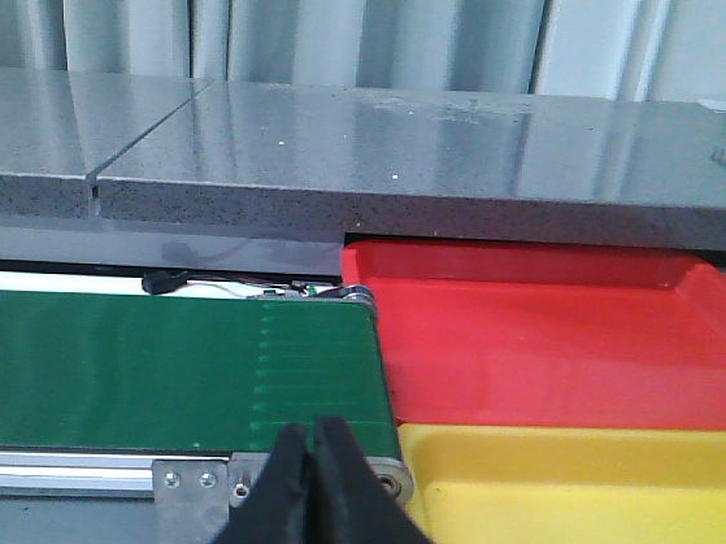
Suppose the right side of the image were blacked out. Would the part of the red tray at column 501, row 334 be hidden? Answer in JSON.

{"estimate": "yes"}

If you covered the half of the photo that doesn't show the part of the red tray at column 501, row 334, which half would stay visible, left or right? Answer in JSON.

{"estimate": "right"}

